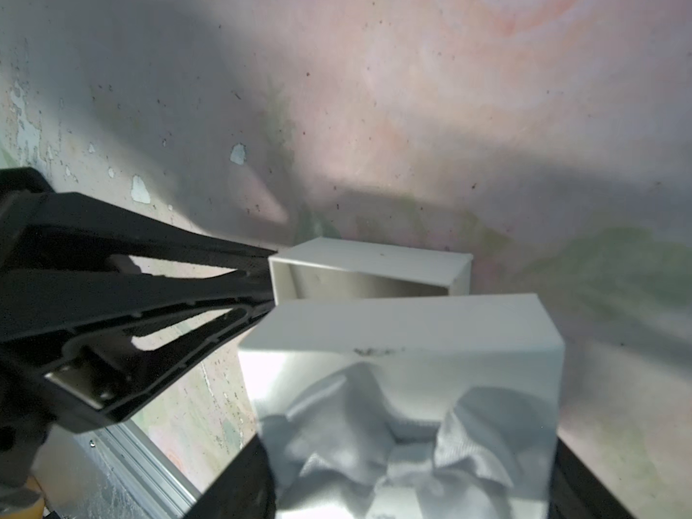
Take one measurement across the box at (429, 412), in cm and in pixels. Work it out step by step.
Physical size ≈ 6.3 cm
Edge pixels: (256, 414), (558, 411)
Apparent size = √((558 - 256)² + (414 - 411)²) = 302 px
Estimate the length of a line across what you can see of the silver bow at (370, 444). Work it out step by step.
Physical size ≈ 6.4 cm
Edge pixels: (259, 424), (549, 476)
Apparent size = √((549 - 259)² + (476 - 424)²) = 295 px
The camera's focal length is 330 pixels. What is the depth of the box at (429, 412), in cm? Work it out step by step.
Depth = focal length × physical size / apparent size = 330 × 6.3 / 302 = 6.9 cm
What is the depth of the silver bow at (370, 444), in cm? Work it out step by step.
Depth = focal length × physical size / apparent size = 330 × 6.4 / 295 = 7.2 cm
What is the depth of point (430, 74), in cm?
11.4
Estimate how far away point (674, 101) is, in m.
0.09
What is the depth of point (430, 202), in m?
0.13
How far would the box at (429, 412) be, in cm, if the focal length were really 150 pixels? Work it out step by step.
Depth = focal length × physical size / apparent size = 150 × 6.3 / 302 = 3.1 cm
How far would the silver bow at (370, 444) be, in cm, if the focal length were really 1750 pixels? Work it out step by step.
Depth = focal length × physical size / apparent size = 1750 × 6.4 / 295 = 38.0 cm
